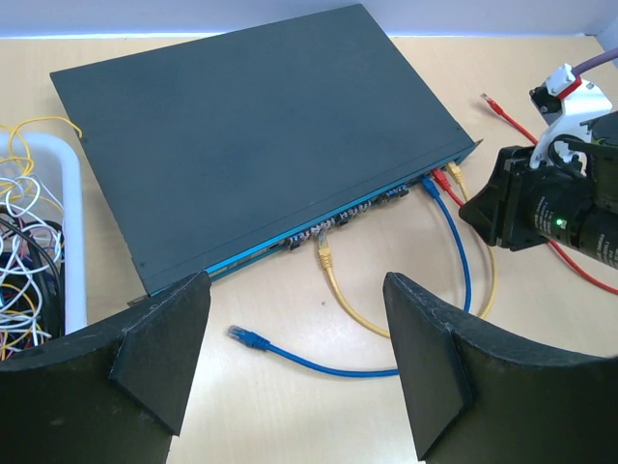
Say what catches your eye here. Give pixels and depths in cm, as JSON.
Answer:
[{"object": "yellow free plug", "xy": [325, 253], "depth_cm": 42.9}]

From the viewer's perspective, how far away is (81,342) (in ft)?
0.263

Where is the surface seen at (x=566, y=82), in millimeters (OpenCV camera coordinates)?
(202, -123, 297)

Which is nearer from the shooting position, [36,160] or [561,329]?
[36,160]

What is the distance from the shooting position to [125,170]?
0.383 meters

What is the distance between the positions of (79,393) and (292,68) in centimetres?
48.3

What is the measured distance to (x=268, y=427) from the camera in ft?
1.169

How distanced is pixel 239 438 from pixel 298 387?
0.071 meters

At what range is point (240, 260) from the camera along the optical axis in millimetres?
385

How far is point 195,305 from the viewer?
133 millimetres

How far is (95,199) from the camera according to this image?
1.331ft

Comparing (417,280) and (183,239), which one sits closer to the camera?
(183,239)

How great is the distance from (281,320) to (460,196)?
0.972 feet

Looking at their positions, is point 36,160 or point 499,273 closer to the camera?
point 36,160

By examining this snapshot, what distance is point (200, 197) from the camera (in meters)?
0.388

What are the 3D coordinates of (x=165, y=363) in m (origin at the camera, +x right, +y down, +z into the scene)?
(-0.041, 0.036, 0.106)

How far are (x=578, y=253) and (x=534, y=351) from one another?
0.551m

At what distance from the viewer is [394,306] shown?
0.446ft
